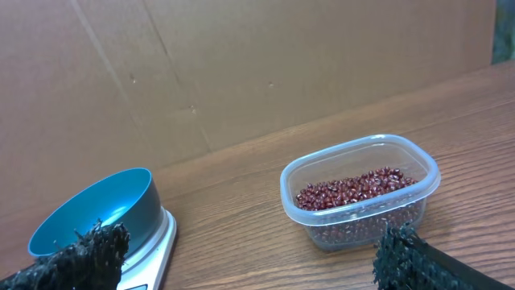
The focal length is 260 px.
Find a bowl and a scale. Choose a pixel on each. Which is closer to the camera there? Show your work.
Bowl: at (344, 226), depth ≈ 26.0 cm
Scale: at (143, 268), depth ≈ 33.8 cm
Depths: 26.0 < 33.8
Answer: bowl
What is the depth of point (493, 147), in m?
0.350
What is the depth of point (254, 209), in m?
0.405
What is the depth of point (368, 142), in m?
0.338
